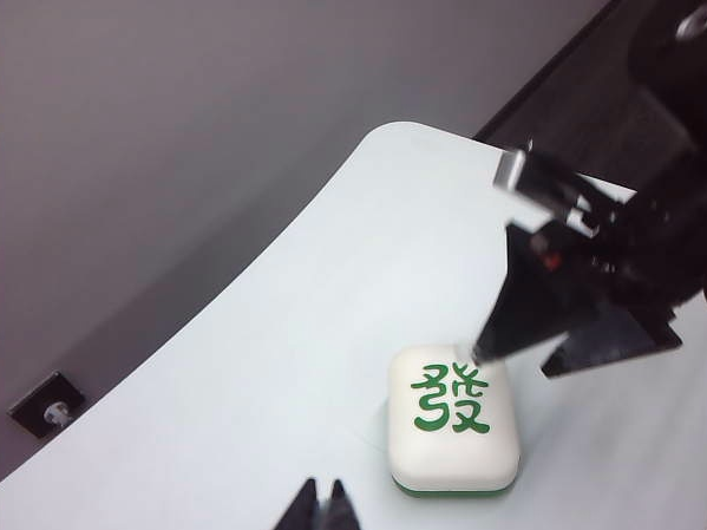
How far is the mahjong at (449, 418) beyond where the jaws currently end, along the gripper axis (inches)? 7.9 in
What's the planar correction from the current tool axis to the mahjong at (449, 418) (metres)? 0.057 m right, 0.168 m down
